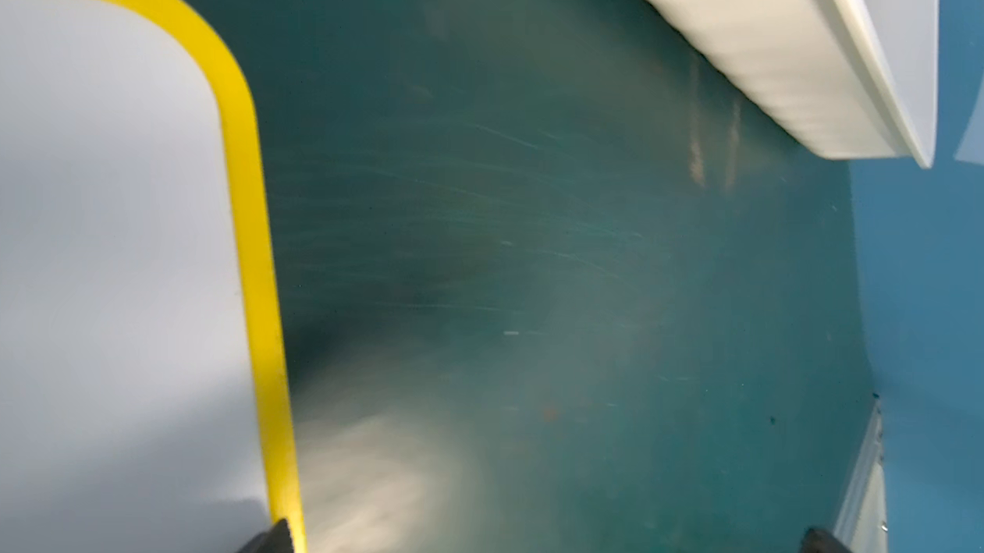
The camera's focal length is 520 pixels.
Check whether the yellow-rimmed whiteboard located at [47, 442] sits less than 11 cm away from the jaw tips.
yes
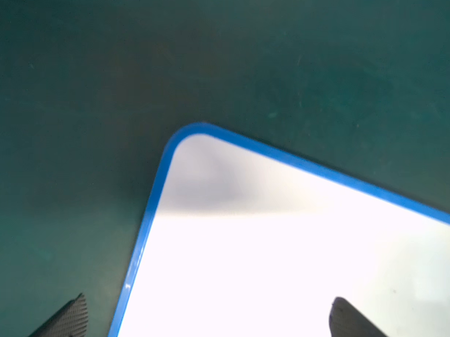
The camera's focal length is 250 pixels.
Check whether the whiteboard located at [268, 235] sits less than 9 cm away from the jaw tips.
yes
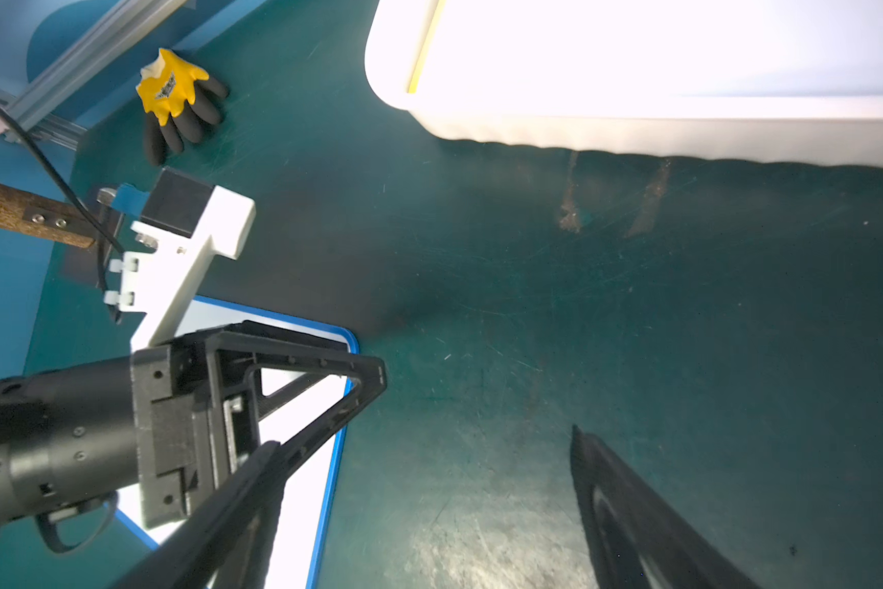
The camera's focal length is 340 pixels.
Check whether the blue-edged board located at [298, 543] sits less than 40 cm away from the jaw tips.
yes
